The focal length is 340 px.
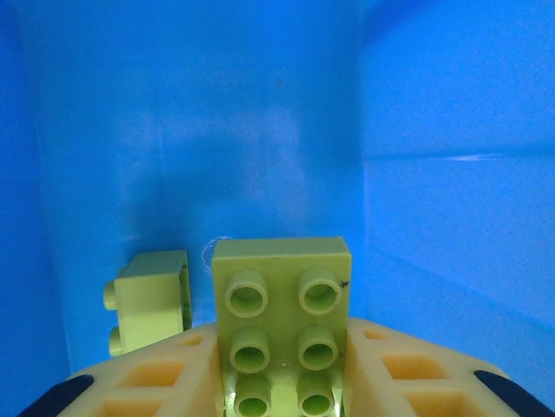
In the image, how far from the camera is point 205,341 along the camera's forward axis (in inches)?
3.07

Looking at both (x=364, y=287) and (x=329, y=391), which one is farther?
(x=364, y=287)

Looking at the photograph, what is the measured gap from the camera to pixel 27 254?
0.113m

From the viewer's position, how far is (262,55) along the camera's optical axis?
0.131m

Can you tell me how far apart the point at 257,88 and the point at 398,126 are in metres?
0.056

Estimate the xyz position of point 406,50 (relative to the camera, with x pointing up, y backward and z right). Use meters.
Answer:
(0.049, -0.105, 0.040)

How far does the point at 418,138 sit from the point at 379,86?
29 mm

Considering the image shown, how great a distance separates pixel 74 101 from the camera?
0.392 feet

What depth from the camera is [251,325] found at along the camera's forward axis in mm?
80

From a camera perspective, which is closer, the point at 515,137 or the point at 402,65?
the point at 515,137

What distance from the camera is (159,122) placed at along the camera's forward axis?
4.98 inches

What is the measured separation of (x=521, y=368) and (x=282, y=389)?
57 millimetres

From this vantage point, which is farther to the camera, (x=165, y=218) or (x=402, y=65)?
(x=165, y=218)

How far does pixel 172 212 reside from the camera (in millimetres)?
132

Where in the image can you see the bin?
[217, 130]

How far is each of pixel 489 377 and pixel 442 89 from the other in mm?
72

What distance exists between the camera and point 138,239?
0.130m

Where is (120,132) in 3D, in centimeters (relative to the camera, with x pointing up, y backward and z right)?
(2.8, -12.4, -5.8)

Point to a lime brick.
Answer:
[282,326]
